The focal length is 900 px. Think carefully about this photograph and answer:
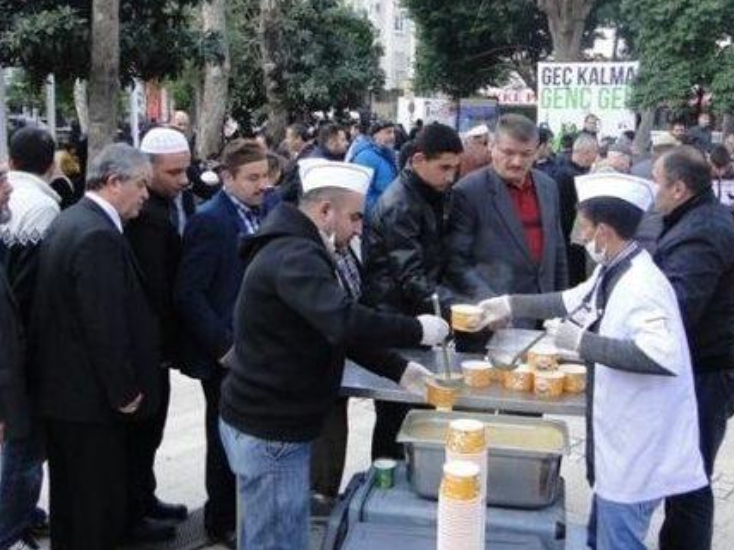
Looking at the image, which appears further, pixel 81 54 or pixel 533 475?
pixel 81 54

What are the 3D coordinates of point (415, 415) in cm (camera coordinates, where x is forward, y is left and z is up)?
(347, -18, -54)

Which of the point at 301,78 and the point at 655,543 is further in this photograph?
the point at 301,78

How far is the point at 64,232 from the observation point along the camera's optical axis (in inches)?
135

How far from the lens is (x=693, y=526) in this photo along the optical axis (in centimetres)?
362

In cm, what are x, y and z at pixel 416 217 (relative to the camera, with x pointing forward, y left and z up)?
(414, -23, 26)

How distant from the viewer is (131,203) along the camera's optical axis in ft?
11.9

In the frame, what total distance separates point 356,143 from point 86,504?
6.23 meters

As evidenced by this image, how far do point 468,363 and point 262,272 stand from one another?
1089 mm

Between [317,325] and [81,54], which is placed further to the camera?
[81,54]

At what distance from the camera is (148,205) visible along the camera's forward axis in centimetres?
409

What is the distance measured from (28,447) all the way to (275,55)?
8904mm

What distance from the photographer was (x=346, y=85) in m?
20.7

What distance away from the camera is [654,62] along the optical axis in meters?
21.9

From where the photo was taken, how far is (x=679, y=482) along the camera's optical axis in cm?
310

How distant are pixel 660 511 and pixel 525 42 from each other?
83.9 ft

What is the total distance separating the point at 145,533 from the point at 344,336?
2.20 m

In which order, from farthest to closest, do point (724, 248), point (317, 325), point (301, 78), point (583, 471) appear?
point (301, 78)
point (583, 471)
point (724, 248)
point (317, 325)

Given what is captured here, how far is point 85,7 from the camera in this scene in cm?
949

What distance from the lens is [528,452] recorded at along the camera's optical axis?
10.1 ft

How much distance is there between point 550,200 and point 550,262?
1.08 ft

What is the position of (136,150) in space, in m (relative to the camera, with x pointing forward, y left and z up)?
(3.67, 0.94, 0.51)

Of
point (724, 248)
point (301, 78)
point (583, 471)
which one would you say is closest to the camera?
point (724, 248)
